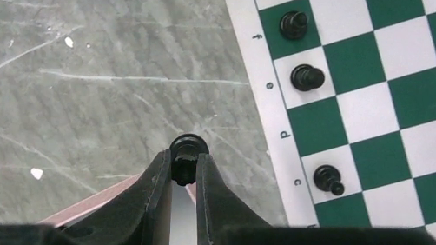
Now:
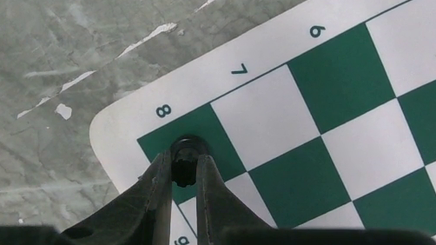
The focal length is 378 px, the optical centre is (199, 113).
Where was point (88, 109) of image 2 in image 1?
out of view
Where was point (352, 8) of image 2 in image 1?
out of view
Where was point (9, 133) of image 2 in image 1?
out of view
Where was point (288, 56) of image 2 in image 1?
out of view
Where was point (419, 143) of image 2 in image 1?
out of view
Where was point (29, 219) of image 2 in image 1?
out of view
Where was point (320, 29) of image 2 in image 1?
out of view
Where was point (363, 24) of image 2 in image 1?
out of view
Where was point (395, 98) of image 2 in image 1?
out of view
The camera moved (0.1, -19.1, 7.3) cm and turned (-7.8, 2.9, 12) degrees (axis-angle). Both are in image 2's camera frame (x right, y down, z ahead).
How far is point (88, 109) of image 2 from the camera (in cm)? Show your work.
Match in image 1: out of view, so can't triangulate
Depth by eye ≈ 16.9 cm
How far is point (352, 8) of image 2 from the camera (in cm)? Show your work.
Match in image 1: out of view, so can't triangulate
Depth by eye ≈ 15.8 cm
